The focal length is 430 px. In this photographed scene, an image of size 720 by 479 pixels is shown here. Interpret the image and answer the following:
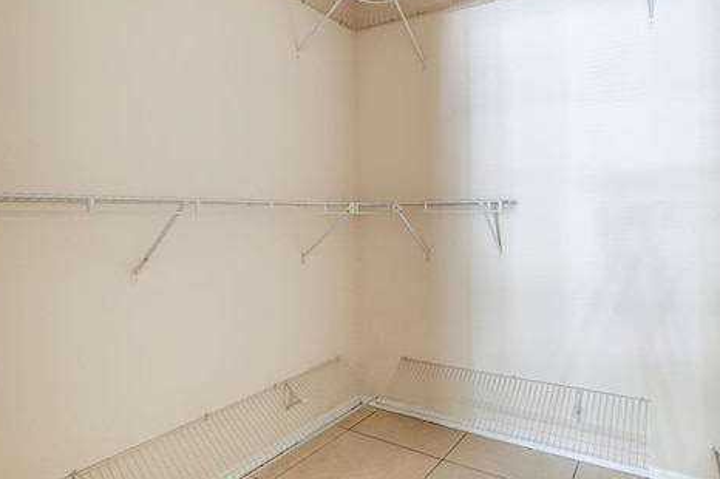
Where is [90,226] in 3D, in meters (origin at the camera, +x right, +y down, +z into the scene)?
(-0.90, -0.05, 1.54)

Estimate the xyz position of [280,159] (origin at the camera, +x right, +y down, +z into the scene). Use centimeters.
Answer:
(-39, -40, 219)

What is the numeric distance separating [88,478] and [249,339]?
2.38 feet

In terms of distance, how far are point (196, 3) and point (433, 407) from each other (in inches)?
90.1

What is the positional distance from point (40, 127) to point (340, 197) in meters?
1.46

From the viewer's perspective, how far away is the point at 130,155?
1.63m

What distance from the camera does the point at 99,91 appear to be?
1.53 meters

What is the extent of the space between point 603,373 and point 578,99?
1.28 meters

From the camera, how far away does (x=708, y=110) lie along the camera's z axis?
162 cm

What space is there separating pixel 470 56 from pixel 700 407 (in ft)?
6.35

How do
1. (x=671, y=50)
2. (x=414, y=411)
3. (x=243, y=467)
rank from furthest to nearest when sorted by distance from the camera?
(x=414, y=411) > (x=243, y=467) > (x=671, y=50)

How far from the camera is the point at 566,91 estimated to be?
194 cm

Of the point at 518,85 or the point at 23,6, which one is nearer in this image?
the point at 23,6

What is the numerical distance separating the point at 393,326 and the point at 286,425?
777 mm

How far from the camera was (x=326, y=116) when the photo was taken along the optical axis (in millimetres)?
2467

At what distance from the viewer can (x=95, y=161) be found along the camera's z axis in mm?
1538

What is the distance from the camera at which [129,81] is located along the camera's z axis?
5.27 ft

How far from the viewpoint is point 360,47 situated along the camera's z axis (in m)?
2.63

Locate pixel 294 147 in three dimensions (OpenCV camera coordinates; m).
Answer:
(-0.33, -0.48, 2.26)

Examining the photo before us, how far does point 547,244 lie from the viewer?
80.2 inches

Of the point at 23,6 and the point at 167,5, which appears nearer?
the point at 23,6

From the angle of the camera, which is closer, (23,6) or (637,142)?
(23,6)

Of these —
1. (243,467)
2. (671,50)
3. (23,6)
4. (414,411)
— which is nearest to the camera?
(23,6)
